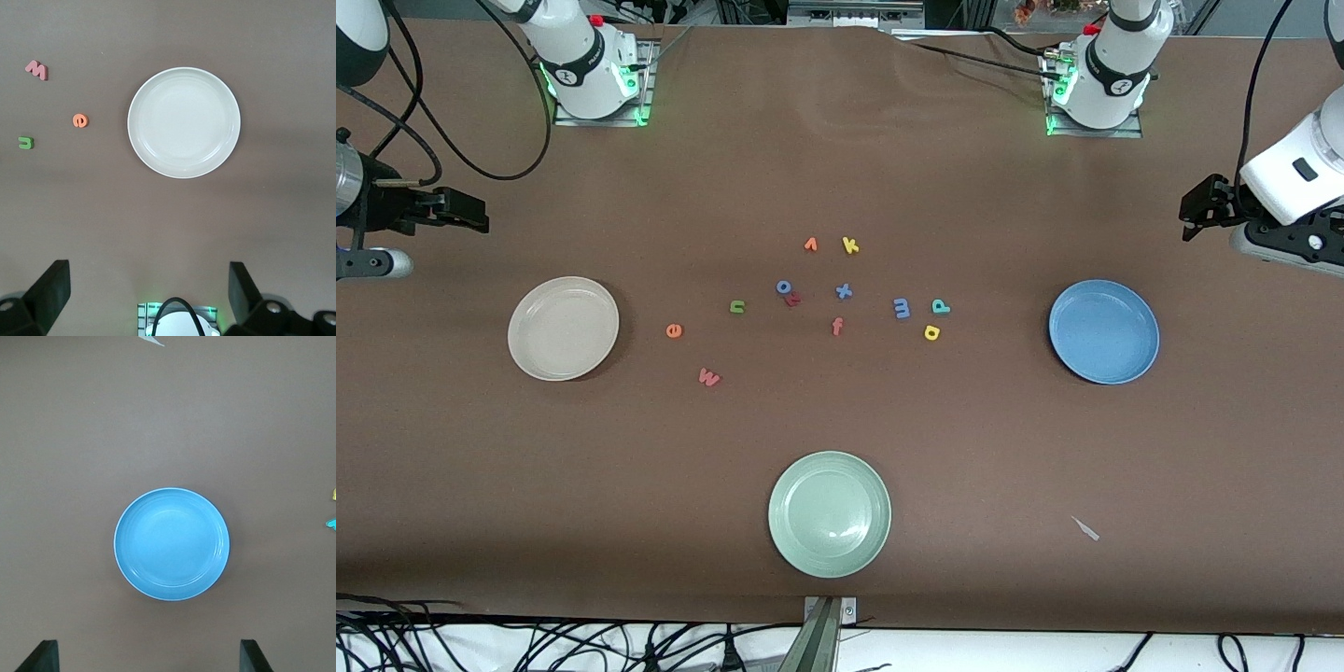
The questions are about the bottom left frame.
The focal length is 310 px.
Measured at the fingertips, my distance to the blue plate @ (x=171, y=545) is 38.4 centimetres.
